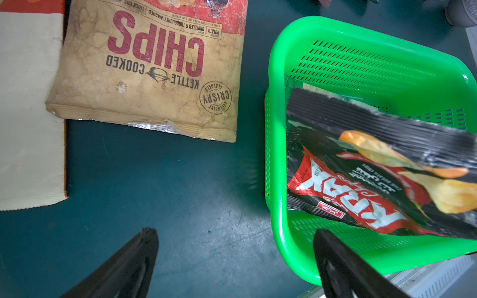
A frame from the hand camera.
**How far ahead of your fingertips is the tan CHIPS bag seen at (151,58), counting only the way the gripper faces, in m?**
The tan CHIPS bag seen at (151,58): 0.169 m.

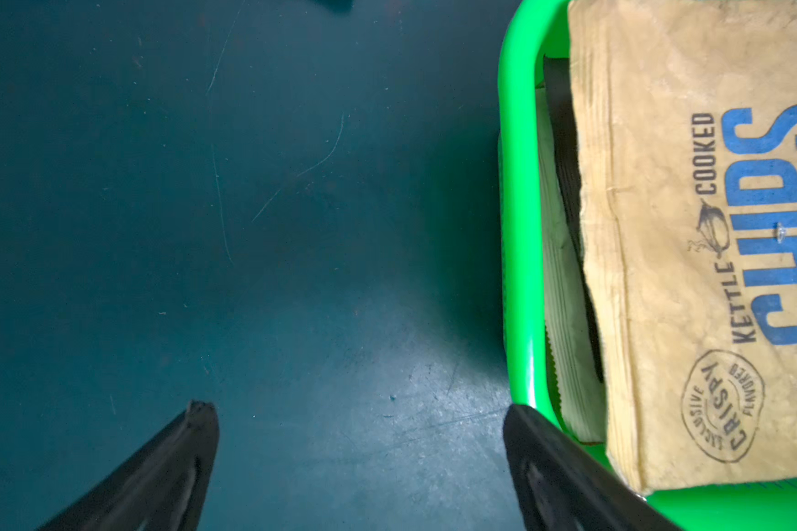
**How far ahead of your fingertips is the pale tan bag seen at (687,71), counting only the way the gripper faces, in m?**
The pale tan bag seen at (687,71): 0.100 m.

